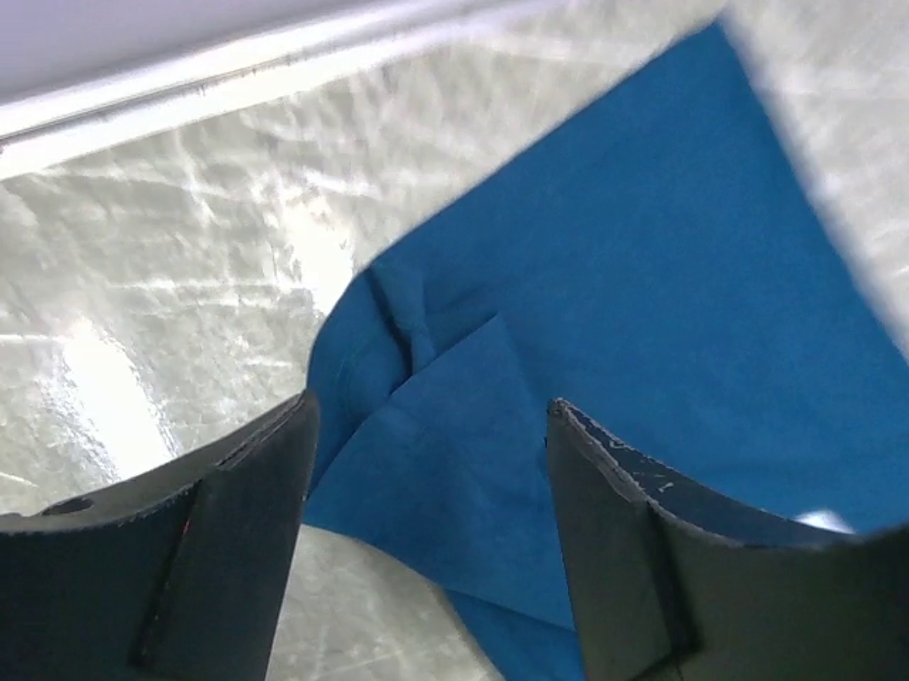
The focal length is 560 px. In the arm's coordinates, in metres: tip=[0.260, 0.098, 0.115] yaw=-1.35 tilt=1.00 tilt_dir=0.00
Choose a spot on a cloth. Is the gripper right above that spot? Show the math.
Cloth: pixel (645, 273)
Where the gripper would land: (367, 402)
Gap right in the image ≈ 0.151 m
Gap up in the image ≈ 0.070 m
Image right, in the arm's axes = (cos(yaw), sin(yaw)) = (cos(-1.35), sin(-1.35)) = (0.219, -0.976)
Image up, in the arm's axes = (-sin(yaw), cos(yaw)) = (0.976, 0.219)
Move = gap right × image right + gap up × image up = 0.151 × (0.219, -0.976) + 0.070 × (0.976, 0.219) = (0.101, -0.132) m
Goal = tip + move = (0.260, 0.098) + (0.101, -0.132) = (0.361, -0.034) m
Length of the move = √(0.101² + (-0.132)²) = 0.166 m
Lined up (within 0.02 m)? 0.166 ≥ 0.02, so no
